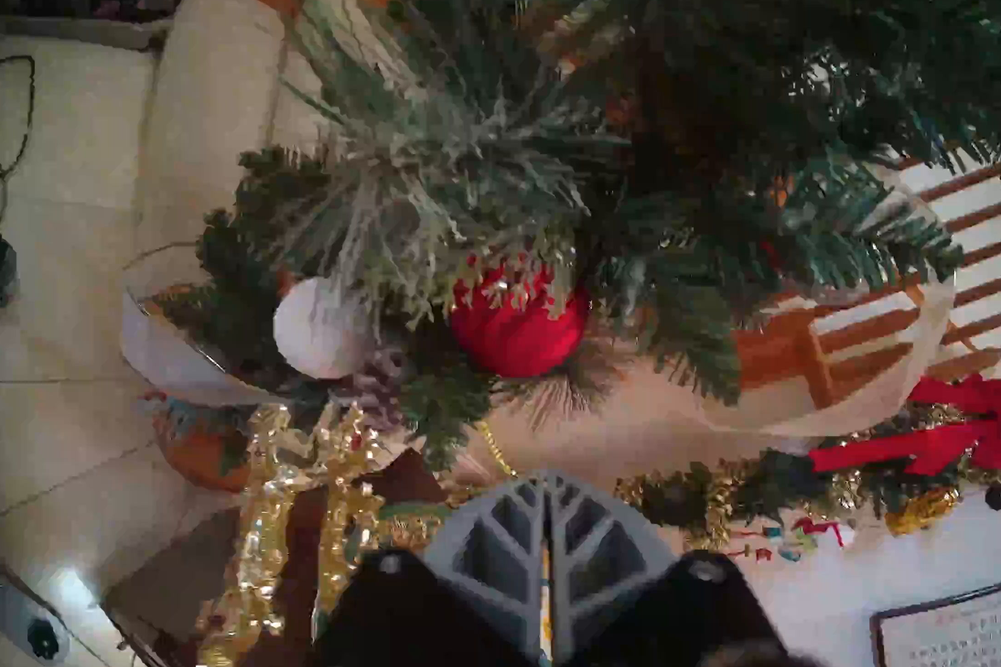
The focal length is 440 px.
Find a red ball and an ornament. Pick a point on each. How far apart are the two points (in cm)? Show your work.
Red ball: at (511, 341), depth ≈ 21.6 cm
Ornament: at (324, 338), depth ≈ 27.0 cm
Gap in the image plane ≈ 12.1 cm
Depth gap = 27.0 - 21.6 = 5.4 cm
Straight-line distance = sqrt(gap in the image plane^2 + depth gap^2) = sqrt(12.1^2 + 5.4^2) = 13.3 cm
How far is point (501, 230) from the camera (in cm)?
16.6
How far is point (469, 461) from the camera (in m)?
1.364
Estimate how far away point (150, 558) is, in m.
0.722
